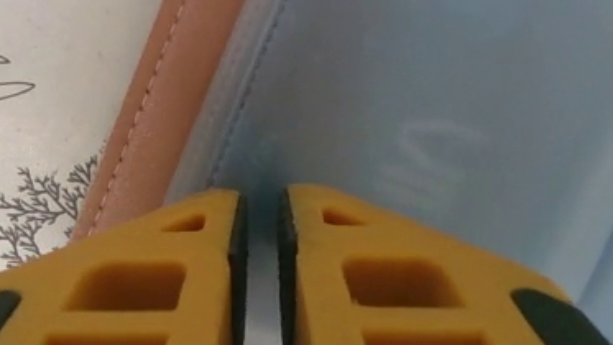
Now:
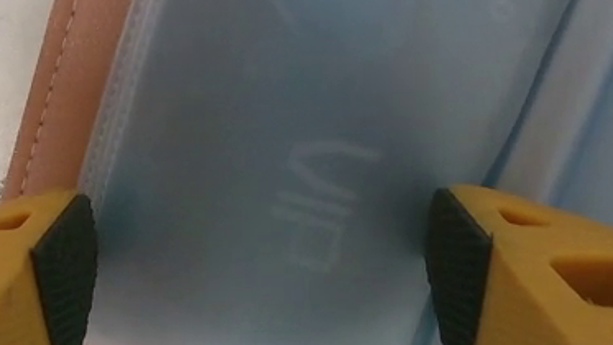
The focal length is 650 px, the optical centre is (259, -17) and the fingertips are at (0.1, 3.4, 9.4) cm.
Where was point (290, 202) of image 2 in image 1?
[393, 177]
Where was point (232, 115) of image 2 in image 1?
[354, 83]
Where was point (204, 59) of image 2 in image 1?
[332, 28]
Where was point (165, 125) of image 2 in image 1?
[288, 92]
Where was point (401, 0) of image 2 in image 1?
out of view
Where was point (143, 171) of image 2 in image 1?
[259, 141]
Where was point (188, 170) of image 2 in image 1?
[306, 134]
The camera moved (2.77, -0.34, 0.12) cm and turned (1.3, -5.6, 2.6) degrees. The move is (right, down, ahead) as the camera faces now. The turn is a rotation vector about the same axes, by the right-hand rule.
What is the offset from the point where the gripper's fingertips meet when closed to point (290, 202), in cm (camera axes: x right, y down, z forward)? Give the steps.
Match in image 1: (393, 177)
Lens distortion: small
Without the rotation = (393, 177) rotated by (-1.3, 5.6, -2.6) degrees = (471, 191)
Parallax in x = 471 − 290 = 181 px
Pixels from centre = 471 − 259 = 212 px
Depth = (focal length × move right − pixels from centre × move ahead) ÷ parallax = (650 × 2.77 − 212 × 0.12) ÷ 181 = (1800.5 − 25.44) ÷ 181 = 1775.06 ÷ 181 = 9.8 cm
Right of the camera = (x − centre x) × depth ÷ focal length = (290 − 259) × 9.8 ÷ 650 = 0.5 cm
Down from the camera = (y − centre y) × depth ÷ focal length = (202 − (-17)) × 9.8 ÷ 650 = 3.3 cm
Offset = (right, down, depth) − fingertips = (0.5, 3.3, 9.8) − (0.1, 3.4, 9.4) = (0.4, -0.1, 0.4) cm
Between the fingers? yes
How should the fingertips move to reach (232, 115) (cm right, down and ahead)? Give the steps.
Match in image 1: (354, 83)
Lens distortion: small
Without the rotation = (354, 83) rotated by (-1.3, 5.6, -2.6) degrees = (425, 94)
Parallax in x = 425 − 232 = 193 px
Pixels from centre = 425 − 259 = 166 px
Depth = (focal length × move right − pixels from centre × move ahead) ÷ parallax = (650 × 2.77 − 166 × 0.12) ÷ 193 = (1800.5 − 19.92) ÷ 193 = 1780.58 ÷ 193 = 9.2 cm
Right of the camera = (x − centre x) × depth ÷ focal length = (232 − 259) × 9.2 ÷ 650 = -0.4 cm
Down from the camera = (y − centre y) × depth ÷ focal length = (115 − (-17)) × 9.2 ÷ 650 = 1.9 cm
Offset = (right, down, depth) − fingertips = (-0.4, 1.9, 9.2) − (0.1, 3.4, 9.4) = (-0.5, -1.5, -0.2) cm
Between the fingers? maybe
